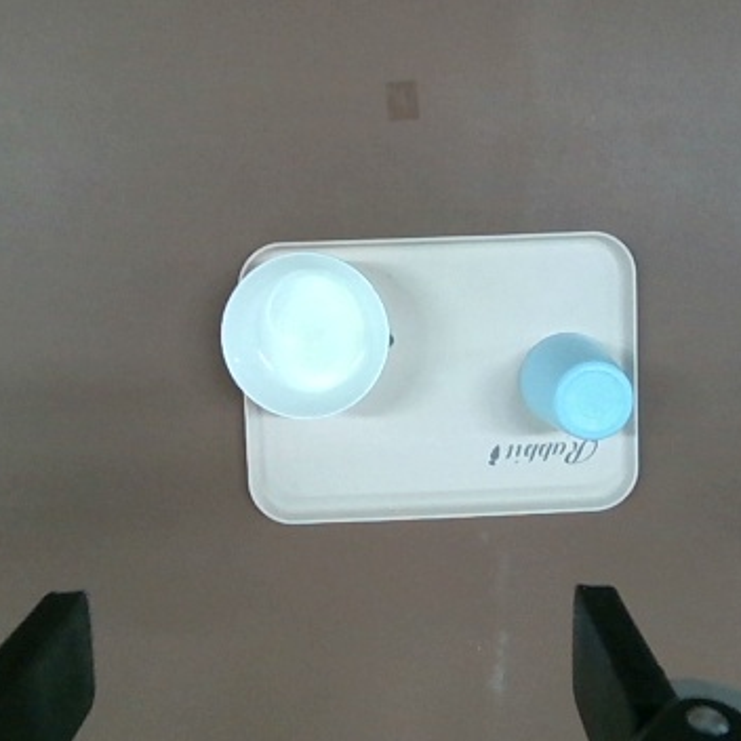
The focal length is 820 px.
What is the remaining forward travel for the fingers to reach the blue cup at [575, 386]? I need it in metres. Looks like 0.39 m.
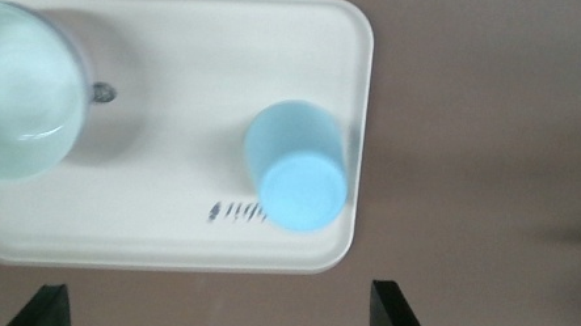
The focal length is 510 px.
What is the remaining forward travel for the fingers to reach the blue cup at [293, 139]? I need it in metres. Looks like 0.17 m.
